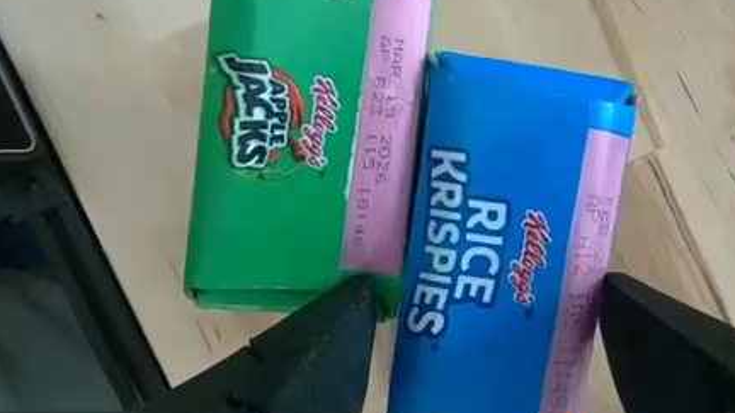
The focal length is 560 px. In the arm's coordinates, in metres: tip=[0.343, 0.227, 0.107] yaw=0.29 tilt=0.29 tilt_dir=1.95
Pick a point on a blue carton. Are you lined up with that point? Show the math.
Blue carton: at (507, 237)
Where the gripper would land: (494, 296)
Gap right in the picture ≈ 0.002 m
Gap up in the picture ≈ 0.012 m
Picture right, in the arm's axes = (cos(yaw), sin(yaw)) = (cos(0.29), sin(0.29)) = (0.958, 0.286)
Picture up, in the arm's axes = (-sin(yaw), cos(yaw)) = (-0.286, 0.958)
Move = gap right × picture right + gap up × picture up = 0.002 × (0.958, 0.286) + 0.012 × (-0.286, 0.958) = (-0.002, 0.012) m
Goal = tip + move = (0.343, 0.227) + (-0.002, 0.012) = (0.341, 0.239) m
Length of the move = √((-0.002)² + 0.012²) = 0.012 m
Lined up (within 0.02 m)? 0.012 < 0.02, so yes
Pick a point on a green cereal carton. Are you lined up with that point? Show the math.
Green cereal carton: at (313, 150)
Where the gripper would land: (494, 296)
Gap right in the picture ≈ -0.033 m
Gap up in the picture ≈ 0.028 m
Picture right, in the arm's axes = (cos(yaw), sin(yaw)) = (cos(0.29), sin(0.29)) = (0.958, 0.286)
Picture up, in the arm's axes = (-sin(yaw), cos(yaw)) = (-0.286, 0.958)
Move = gap right × picture right + gap up × picture up = -0.033 × (0.958, 0.286) + 0.028 × (-0.286, 0.958) = (-0.040, 0.017) m
Goal = tip + move = (0.343, 0.227) + (-0.040, 0.017) = (0.303, 0.244) m
Length of the move = √((-0.040)² + 0.017²) = 0.043 m
Lined up (within 0.02 m)? 0.043 ≥ 0.02, so no
